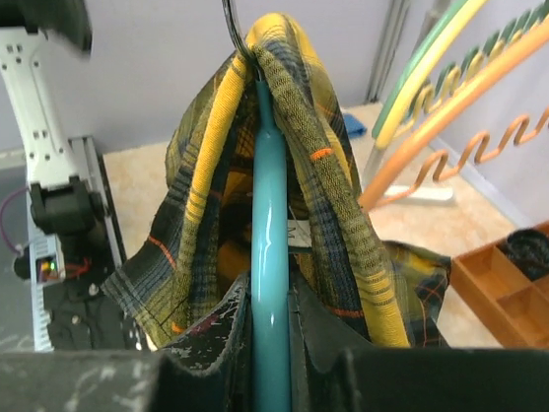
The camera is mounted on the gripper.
Which lies at the greater depth: pixel (532,184) or pixel (191,215)?
pixel (532,184)
How far from the camera would you say pixel (330,168) is in metres?
0.122
Tell which is farther away: pixel (262,313) or pixel (533,266).
pixel (533,266)
From where this photo was taken, how far away is pixel (76,145) in metres?
0.802
how far away is pixel (77,141) from the camera in this shot
(Unit: metres)
0.810
